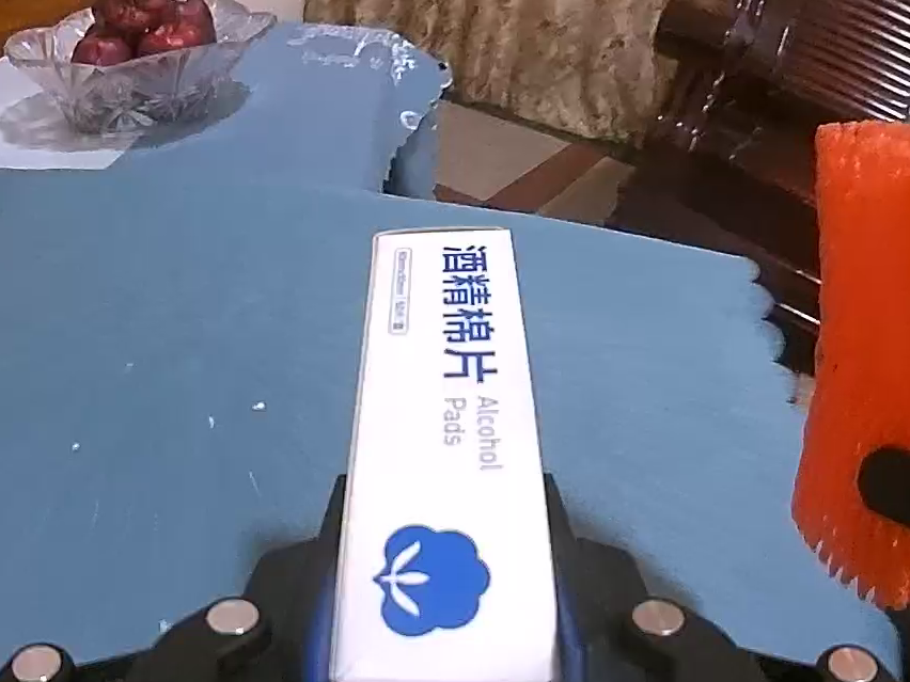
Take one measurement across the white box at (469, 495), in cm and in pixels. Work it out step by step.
True size ≈ 3.0 cm
Opposite edges: (347, 495), (544, 495)
Size in the image = 544 − 347 = 197 px
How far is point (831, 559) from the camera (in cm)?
16.2
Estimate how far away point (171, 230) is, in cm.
41.0
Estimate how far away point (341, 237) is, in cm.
42.0
